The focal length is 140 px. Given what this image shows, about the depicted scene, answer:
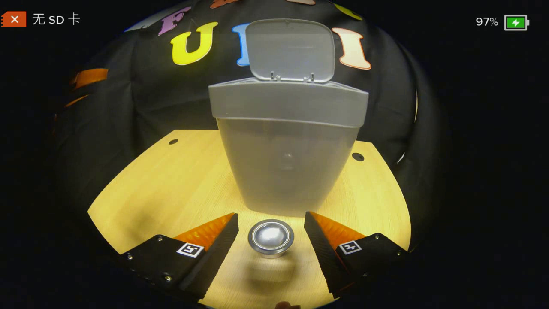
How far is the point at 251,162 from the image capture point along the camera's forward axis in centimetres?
19.0

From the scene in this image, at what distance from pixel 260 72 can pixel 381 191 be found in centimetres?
50.4

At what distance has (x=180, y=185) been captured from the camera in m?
0.34

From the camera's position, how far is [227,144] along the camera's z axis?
182 mm

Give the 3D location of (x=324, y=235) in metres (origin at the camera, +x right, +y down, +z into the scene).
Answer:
(0.044, 0.074, 0.092)

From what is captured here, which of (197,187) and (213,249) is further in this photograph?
(197,187)

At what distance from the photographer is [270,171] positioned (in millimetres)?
194

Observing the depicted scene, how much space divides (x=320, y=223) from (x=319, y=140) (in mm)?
101

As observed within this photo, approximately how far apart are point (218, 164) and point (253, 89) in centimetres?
35.8

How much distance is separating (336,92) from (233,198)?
0.32m

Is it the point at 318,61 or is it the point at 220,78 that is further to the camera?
the point at 220,78

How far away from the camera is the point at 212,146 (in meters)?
0.51

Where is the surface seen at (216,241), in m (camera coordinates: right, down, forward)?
(-0.044, 0.075, 0.083)

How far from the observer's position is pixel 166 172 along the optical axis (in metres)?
0.38

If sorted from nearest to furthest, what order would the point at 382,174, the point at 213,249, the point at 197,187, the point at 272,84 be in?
the point at 213,249, the point at 272,84, the point at 197,187, the point at 382,174

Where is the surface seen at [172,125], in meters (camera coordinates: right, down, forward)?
(-0.632, -0.228, 0.672)

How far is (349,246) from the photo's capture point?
0.06m

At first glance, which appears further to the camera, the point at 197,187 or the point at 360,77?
the point at 360,77

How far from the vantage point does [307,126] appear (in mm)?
137

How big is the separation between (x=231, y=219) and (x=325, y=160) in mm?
136

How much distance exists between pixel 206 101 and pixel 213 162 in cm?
39.2

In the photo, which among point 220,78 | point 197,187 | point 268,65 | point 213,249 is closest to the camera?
point 213,249

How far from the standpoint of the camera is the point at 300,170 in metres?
0.18
